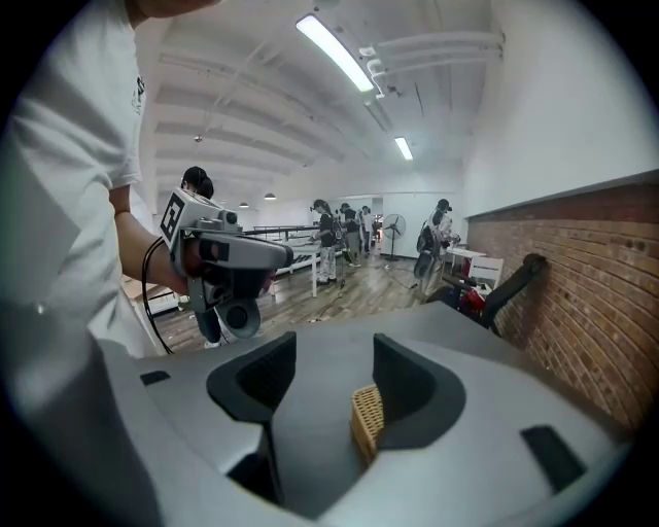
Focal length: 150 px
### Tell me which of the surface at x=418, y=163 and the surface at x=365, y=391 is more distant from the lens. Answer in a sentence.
It's the surface at x=418, y=163.

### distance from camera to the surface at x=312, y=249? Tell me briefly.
Roughly 2.34 m from the viewpoint.

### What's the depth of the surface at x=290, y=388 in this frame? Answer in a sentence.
Its depth is about 0.31 m.

